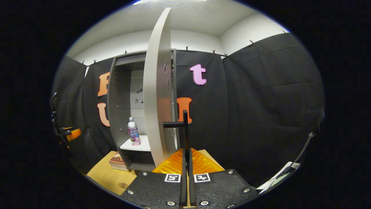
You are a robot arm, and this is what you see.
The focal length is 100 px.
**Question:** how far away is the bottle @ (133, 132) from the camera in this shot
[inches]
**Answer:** 17.7 inches.

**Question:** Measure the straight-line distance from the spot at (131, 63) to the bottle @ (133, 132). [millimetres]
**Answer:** 467 millimetres.

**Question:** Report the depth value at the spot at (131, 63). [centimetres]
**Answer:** 42.5 centimetres.

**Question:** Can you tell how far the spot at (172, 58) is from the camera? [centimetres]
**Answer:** 44.3 centimetres.

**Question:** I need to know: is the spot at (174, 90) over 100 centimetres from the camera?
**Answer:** No.

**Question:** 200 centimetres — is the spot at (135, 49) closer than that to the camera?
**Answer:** Yes.

